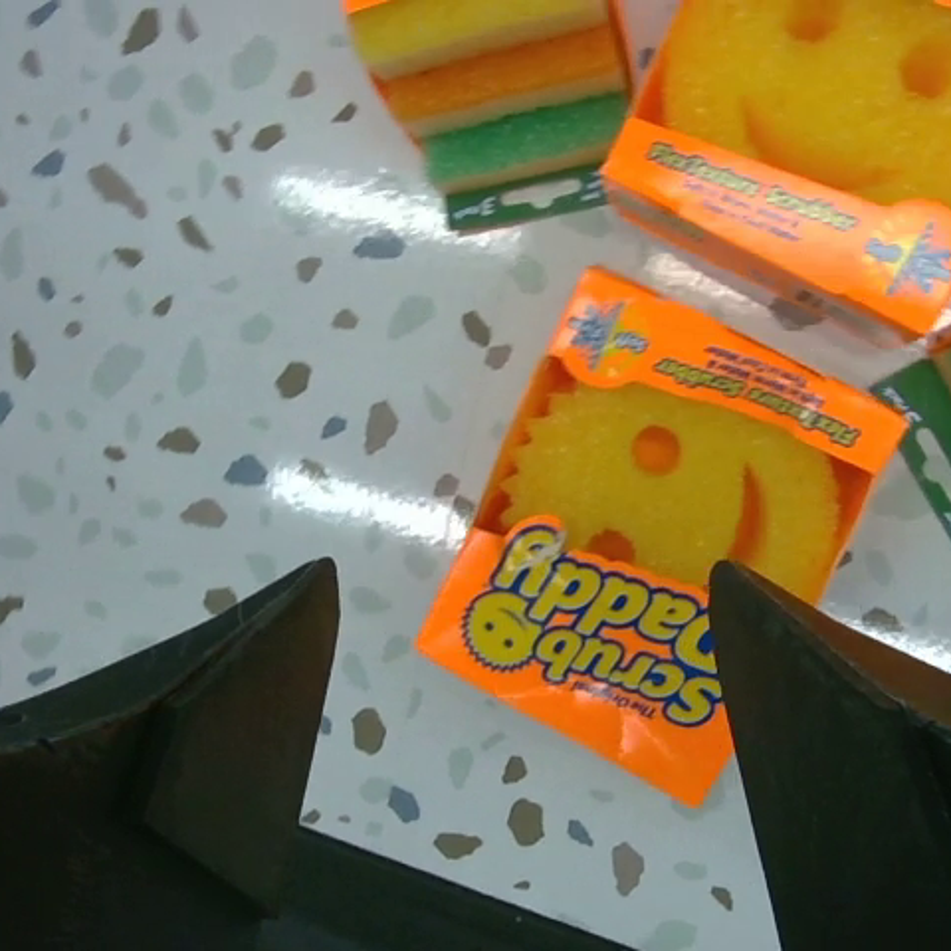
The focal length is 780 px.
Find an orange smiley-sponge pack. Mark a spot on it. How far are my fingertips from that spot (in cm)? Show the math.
Where the fingertips would meet: pixel (521, 581), depth: about 14.9 cm
Orange smiley-sponge pack: pixel (668, 450), depth: about 23.2 cm
Forward = object depth - fingertip depth = 23.2 - 14.9 = 8.3 cm
Right of the fingertips: about 4.3 cm
Down from the fingertips: about -2.9 cm
Distance = sqrt(forward^2 + right^2 + down^2) = sqrt(8.3^2 + 4.3^2 + (-2.9)^2) = 9.8 cm
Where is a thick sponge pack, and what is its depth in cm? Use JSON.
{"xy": [858, 98], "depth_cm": 20.6}
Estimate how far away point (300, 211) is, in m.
0.29
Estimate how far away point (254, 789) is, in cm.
10.5
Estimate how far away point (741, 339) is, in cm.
21.9
